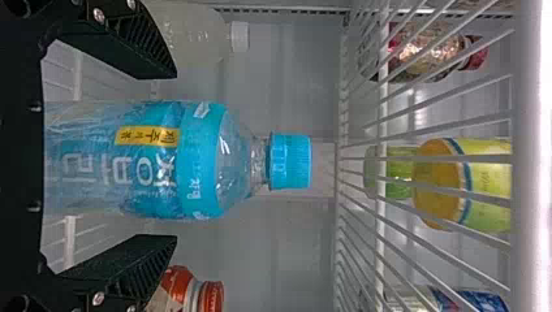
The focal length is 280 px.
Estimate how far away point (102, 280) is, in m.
0.12
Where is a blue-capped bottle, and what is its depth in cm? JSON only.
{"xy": [162, 159], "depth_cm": 12.7}
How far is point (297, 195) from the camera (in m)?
0.43
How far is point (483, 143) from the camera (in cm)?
15.6
